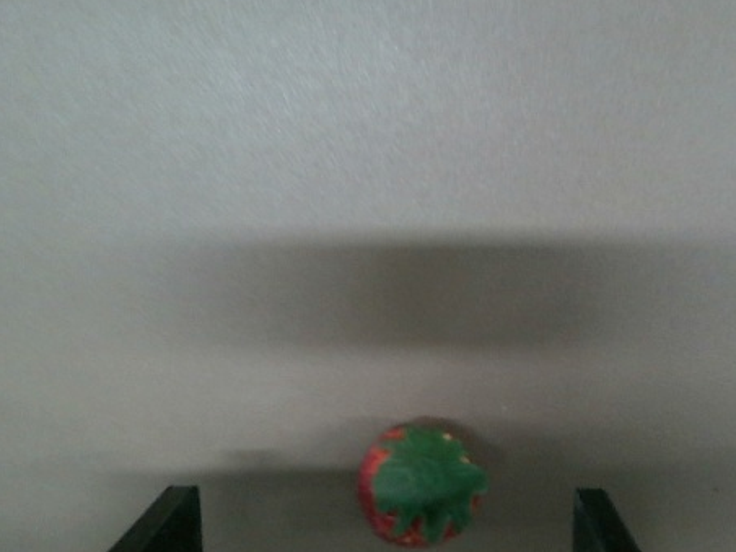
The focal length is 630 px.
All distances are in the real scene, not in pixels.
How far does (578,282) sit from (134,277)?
11.9 cm

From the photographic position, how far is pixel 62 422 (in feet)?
0.598

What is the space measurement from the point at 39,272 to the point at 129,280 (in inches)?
0.93

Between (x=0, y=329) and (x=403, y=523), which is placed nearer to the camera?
(x=403, y=523)

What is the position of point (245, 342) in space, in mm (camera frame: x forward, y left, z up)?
(176, 33, -18)

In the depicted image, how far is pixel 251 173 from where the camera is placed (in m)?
0.168

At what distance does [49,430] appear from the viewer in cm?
18.3

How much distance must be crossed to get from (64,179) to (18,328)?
0.042 metres

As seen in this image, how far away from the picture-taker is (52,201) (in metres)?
0.172

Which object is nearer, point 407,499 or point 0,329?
point 407,499

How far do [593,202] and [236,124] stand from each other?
0.096 m

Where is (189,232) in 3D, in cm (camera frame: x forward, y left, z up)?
(17.1, 4.7, 1.2)

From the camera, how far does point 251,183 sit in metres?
0.168

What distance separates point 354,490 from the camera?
0.590 ft

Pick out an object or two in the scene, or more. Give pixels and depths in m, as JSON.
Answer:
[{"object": "green leafy cap", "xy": [420, 486], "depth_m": 0.152}]

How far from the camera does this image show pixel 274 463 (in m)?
0.180

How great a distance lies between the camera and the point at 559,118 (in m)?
0.161
